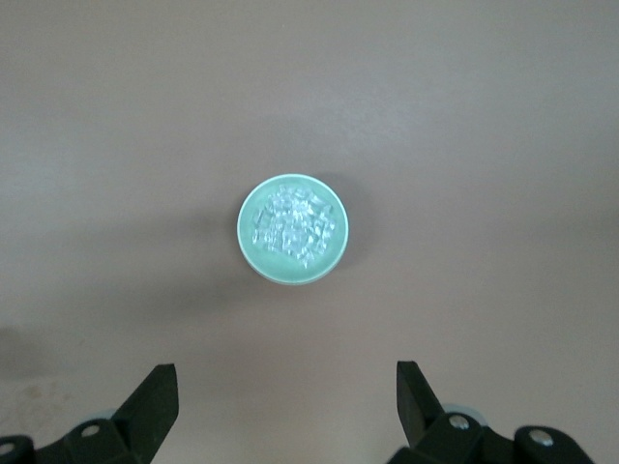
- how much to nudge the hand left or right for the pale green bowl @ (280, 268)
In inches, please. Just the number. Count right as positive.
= -1.0
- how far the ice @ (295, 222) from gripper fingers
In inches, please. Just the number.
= 12.7
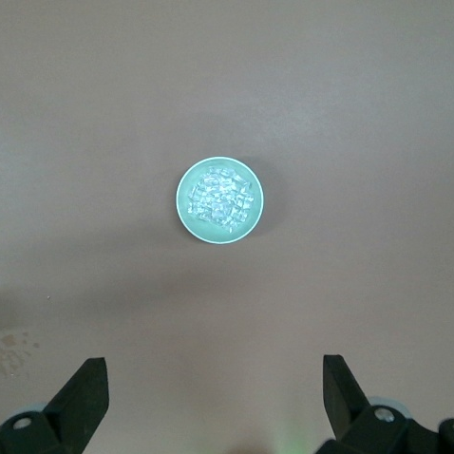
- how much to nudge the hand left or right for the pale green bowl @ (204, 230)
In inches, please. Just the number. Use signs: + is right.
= -1.6
